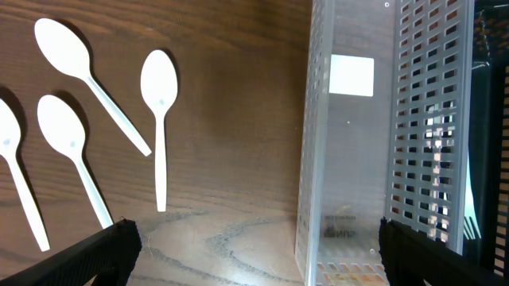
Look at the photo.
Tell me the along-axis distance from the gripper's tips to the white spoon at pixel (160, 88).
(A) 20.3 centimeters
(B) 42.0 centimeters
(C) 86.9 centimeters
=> A
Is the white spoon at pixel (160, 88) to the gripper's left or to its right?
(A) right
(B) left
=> B
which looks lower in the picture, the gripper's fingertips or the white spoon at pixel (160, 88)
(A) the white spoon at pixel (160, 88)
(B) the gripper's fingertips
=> B
